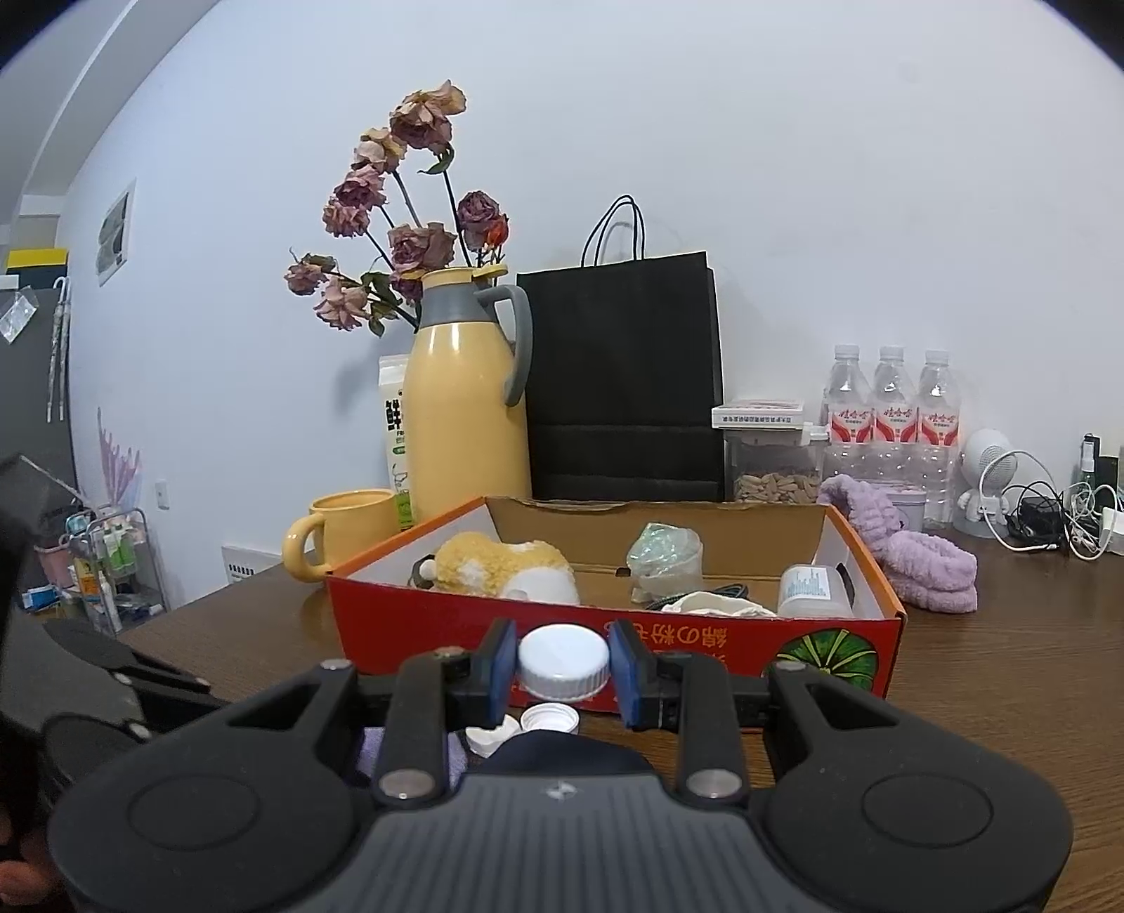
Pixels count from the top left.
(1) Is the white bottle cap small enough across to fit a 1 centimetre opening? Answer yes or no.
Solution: no
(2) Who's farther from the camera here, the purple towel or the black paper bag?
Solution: the black paper bag
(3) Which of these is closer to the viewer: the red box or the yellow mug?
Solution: the red box
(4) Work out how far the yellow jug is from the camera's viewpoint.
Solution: approx. 51.8 centimetres
